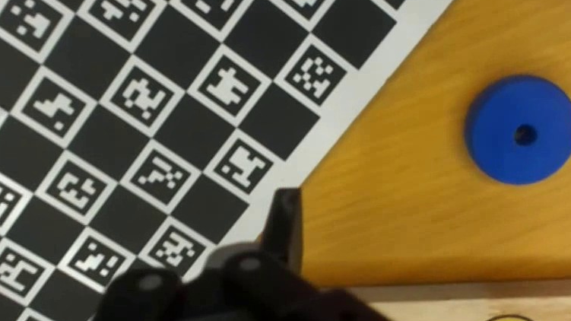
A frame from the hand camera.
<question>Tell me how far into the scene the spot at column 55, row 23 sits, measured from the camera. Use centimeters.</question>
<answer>17.9 centimeters.</answer>
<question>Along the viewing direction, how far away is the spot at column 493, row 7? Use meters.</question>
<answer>Somewhere near 0.178 meters.</answer>
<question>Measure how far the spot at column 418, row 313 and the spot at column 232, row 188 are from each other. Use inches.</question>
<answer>Straight line: 3.2 inches.</answer>
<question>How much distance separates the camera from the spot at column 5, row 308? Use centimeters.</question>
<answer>It's 21.6 centimeters away.</answer>
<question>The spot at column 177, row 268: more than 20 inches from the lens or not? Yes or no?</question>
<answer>No.</answer>
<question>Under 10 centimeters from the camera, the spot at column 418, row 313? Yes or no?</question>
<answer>No.</answer>
